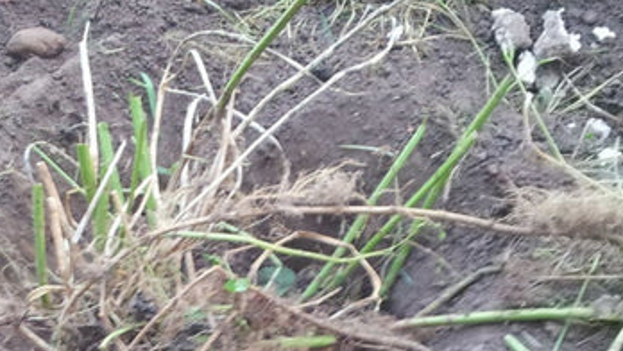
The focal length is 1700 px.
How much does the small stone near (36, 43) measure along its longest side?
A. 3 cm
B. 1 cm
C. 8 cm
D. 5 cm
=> D
